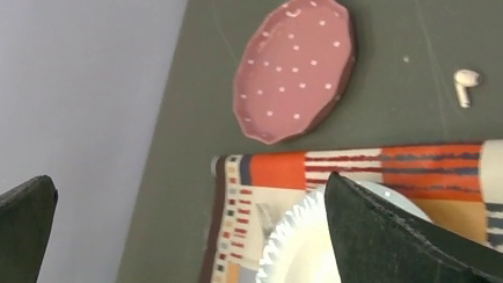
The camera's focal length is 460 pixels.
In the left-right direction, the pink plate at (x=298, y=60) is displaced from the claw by 12cm right.
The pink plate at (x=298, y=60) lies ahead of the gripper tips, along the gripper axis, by 34cm.
